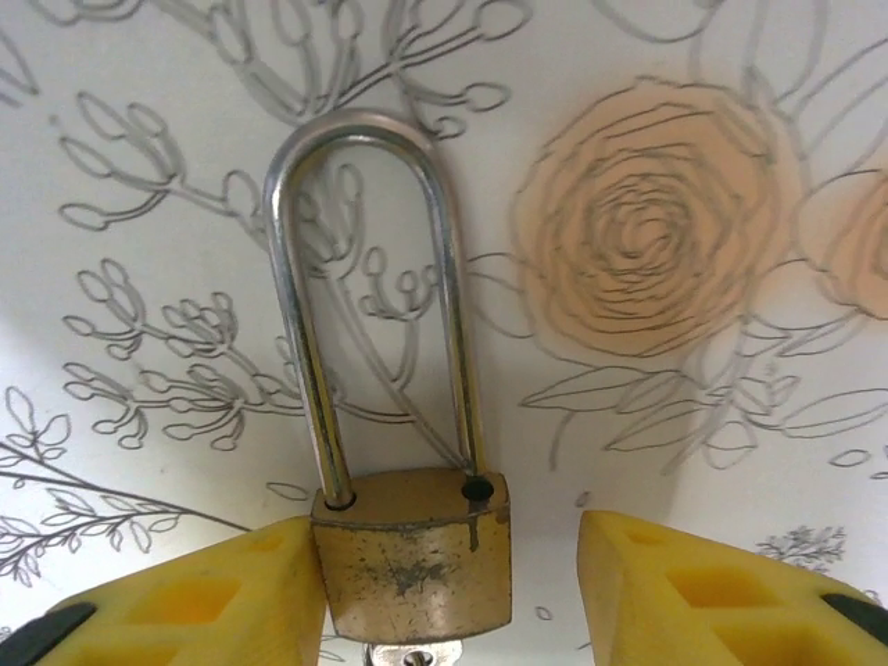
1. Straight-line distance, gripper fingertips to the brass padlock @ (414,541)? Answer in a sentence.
The Euclidean distance from the gripper fingertips to the brass padlock is 1.5 cm.
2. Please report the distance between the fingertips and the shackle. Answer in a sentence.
The shackle sits 6.8 cm from the gripper's fingertips.
